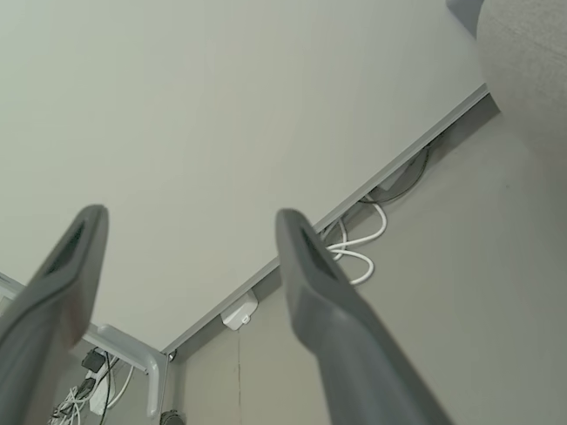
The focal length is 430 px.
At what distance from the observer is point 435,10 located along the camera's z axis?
0.679 metres

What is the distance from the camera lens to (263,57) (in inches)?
26.43

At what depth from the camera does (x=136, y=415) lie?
3.613ft

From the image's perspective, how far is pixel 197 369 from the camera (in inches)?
40.26

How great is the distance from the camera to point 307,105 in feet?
2.394

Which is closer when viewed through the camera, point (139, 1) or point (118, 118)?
point (139, 1)

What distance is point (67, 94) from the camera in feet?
2.119

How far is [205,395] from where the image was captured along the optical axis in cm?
94.1

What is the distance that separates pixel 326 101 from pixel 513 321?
1.348 ft

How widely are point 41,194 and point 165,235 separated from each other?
25.6cm

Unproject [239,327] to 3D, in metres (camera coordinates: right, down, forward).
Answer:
(-0.107, 0.270, 0.997)

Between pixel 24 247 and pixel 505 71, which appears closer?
pixel 505 71

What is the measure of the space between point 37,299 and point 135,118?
0.678m

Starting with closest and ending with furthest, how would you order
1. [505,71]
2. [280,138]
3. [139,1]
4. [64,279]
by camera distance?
[64,279], [505,71], [139,1], [280,138]

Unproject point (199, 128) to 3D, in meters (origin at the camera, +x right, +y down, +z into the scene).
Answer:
(-0.146, -0.145, 0.720)

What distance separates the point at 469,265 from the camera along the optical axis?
0.684 meters

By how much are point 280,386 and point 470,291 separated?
1.217ft

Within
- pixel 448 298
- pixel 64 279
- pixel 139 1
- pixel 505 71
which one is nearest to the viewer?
pixel 64 279

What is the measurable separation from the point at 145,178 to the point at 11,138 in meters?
0.248

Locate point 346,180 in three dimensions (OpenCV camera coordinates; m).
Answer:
(0.110, -0.059, 0.826)

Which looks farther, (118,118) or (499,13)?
(118,118)

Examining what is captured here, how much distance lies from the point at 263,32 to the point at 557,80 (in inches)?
17.01

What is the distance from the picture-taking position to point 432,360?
0.640 meters
